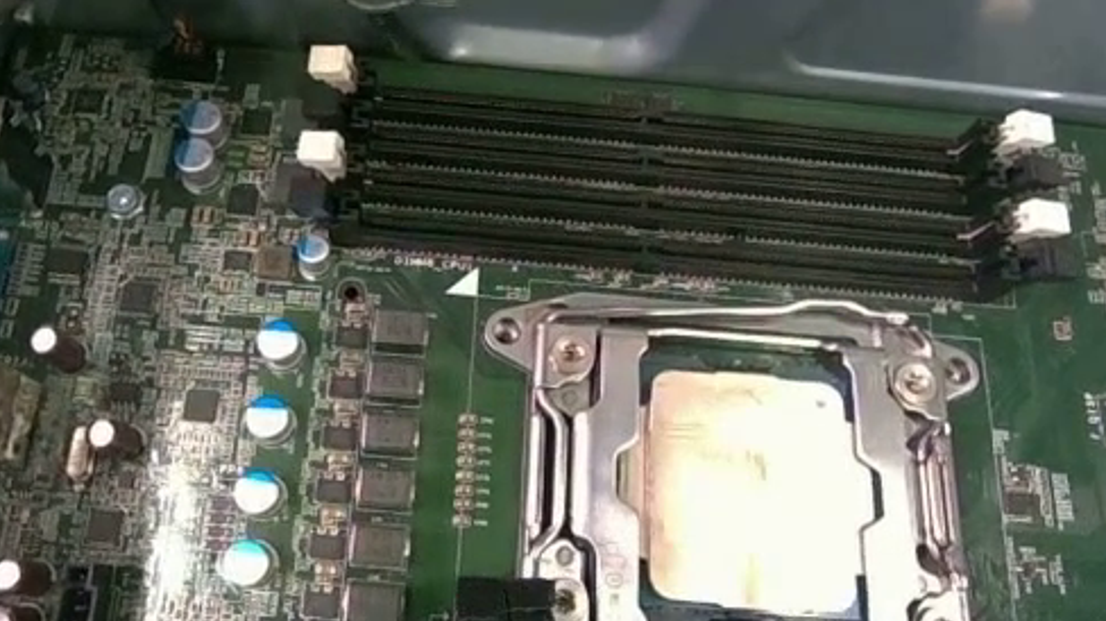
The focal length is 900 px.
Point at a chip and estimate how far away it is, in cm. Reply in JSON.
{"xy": [372, 604], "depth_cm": 16.2}
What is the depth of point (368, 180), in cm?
18.8
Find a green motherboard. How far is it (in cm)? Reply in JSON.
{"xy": [1068, 434], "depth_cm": 18.3}
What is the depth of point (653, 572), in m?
0.163
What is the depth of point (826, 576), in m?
0.163
